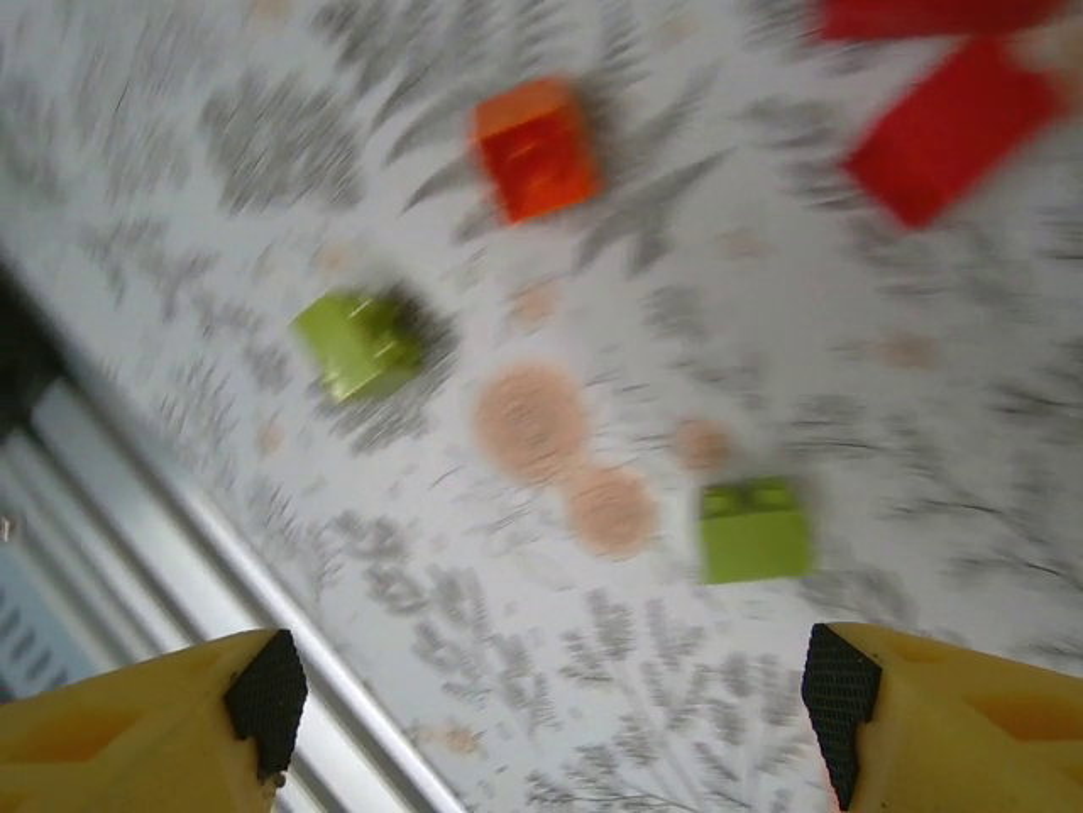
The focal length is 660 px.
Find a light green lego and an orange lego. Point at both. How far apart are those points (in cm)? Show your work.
Light green lego: pixel (753, 524), depth ≈ 18.5 cm
Orange lego: pixel (532, 143), depth ≈ 20.1 cm
Difference in the image plane ≈ 12.9 cm
Depth difference = 20.1 - 18.5 = 1.6 cm
Total distance = sqrt(difference in the image plane^2 + depth difference^2) = sqrt(12.9^2 + 1.6^2) = 13.0 cm
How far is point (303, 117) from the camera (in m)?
0.243
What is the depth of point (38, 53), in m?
0.266
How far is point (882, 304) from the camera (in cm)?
20.5
